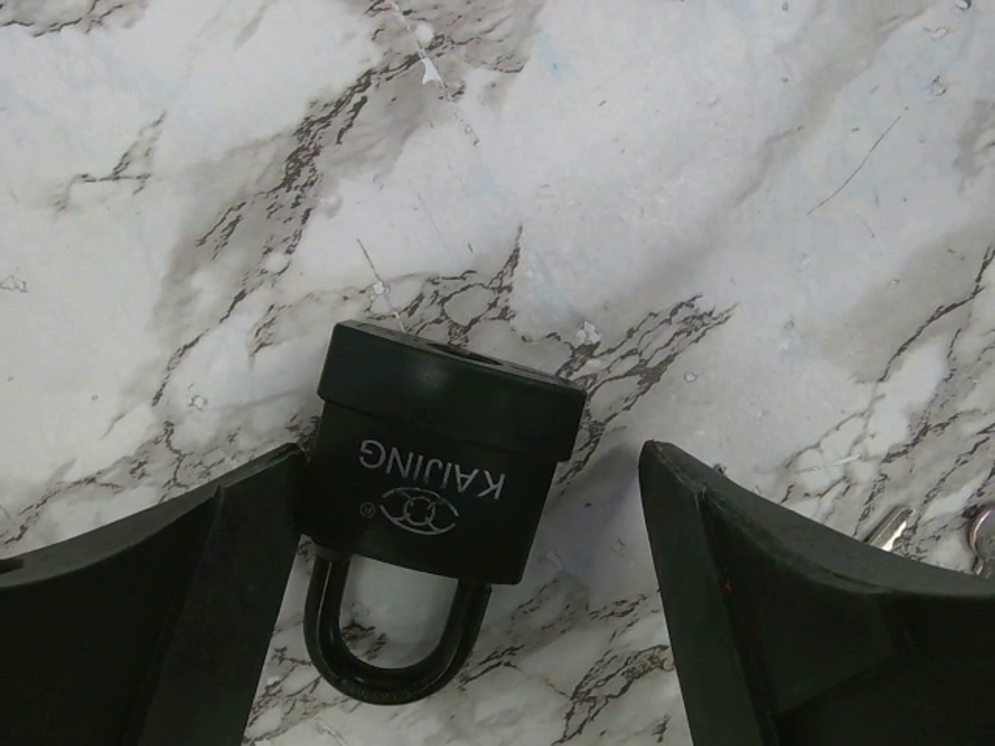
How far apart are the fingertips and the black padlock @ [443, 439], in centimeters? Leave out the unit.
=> 2.3
